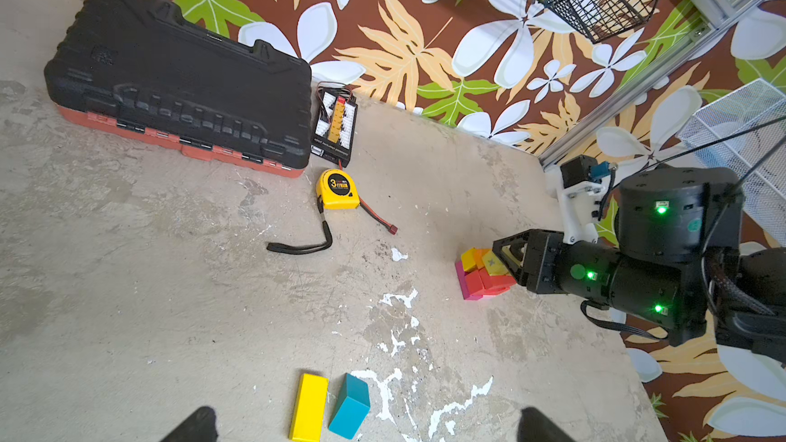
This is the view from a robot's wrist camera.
Camera's view: is rightward or leftward the way to push the multicoloured wood block tower so it ends up touching the yellow wood brick @ (308,409)?
[A] leftward
[B] rightward
Answer: A
To close up the packing gap between the gripper and the yellow wood brick @ (308,409), which direction should the yellow wood brick @ (308,409) be pushed, as seen from the camera, left or right?
[A] left
[B] right
Answer: B
To find the teal wood block @ (351,407) in the image after spotting the multicoloured wood block tower, should I look right or left?
[A] left
[B] right
Answer: A
If the yellow wood brick @ (308,409) is ranked as more distant from the camera than the multicoloured wood block tower, is that ranking correct or wrong?
[A] correct
[B] wrong
Answer: B
If the multicoloured wood block tower and the yellow wood brick @ (308,409) were towed in a line straight toward the camera, would the yellow wood brick @ (308,409) be in front?
[A] yes
[B] no
Answer: A
